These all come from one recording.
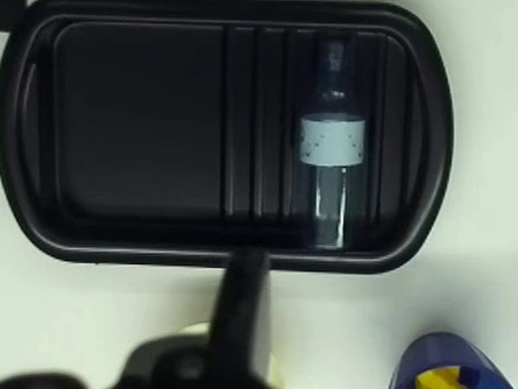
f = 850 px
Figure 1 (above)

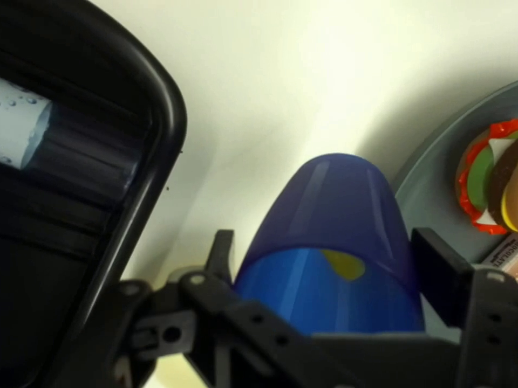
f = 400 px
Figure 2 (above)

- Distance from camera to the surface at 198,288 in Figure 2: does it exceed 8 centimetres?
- Yes.
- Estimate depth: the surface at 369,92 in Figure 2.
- About 26.3 centimetres.
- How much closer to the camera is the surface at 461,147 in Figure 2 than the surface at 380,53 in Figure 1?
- 19.5 centimetres.
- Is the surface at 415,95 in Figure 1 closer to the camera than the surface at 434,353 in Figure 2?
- No.
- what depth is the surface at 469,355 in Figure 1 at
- About 48.9 centimetres.
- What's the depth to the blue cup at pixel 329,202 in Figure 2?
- About 15.3 centimetres.
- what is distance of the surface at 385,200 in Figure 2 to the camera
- About 16.8 centimetres.
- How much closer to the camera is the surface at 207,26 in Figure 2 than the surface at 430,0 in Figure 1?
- 26.1 centimetres.
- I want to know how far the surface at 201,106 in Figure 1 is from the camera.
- About 51.0 centimetres.
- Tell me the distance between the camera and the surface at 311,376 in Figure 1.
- About 54.5 centimetres.
